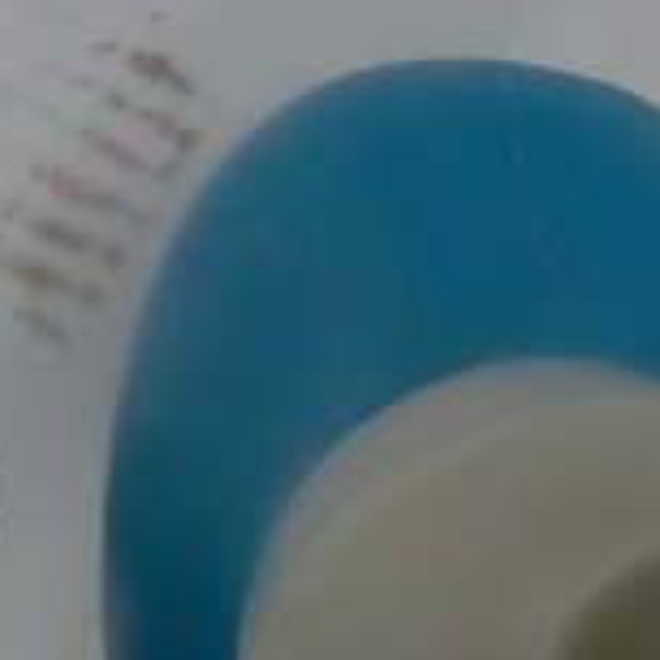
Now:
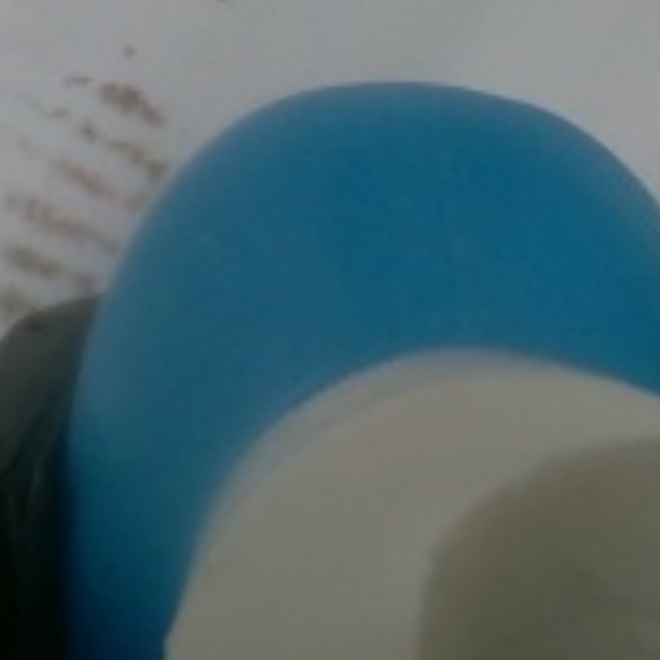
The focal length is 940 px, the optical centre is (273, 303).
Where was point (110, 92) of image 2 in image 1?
[138, 60]
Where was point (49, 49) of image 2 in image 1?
[76, 15]
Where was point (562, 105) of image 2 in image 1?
[605, 71]
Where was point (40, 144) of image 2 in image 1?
[68, 113]
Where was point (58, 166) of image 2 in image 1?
[86, 136]
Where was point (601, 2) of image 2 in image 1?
out of view
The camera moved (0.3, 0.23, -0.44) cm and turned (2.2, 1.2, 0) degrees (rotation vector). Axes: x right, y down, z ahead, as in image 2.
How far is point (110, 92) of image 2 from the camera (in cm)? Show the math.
Same point in image 1: (138, 60)
Lens distortion: small
Without the rotation = (138, 60) rotated by (-2.2, -1.2, 0) degrees = (119, 97)
Parallax in x = 119 - 110 = 9 px, too small to triangulate
Depth ≈ 22.4 cm
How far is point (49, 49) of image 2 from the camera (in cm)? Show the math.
Same point in image 1: (76, 15)
Lens distortion: small
Without the rotation = (76, 15) rotated by (-2.2, -1.2, 0) degrees = (58, 53)
Parallax in x = 58 - 49 = 9 px, too small to triangulate
Depth ≈ 22.3 cm
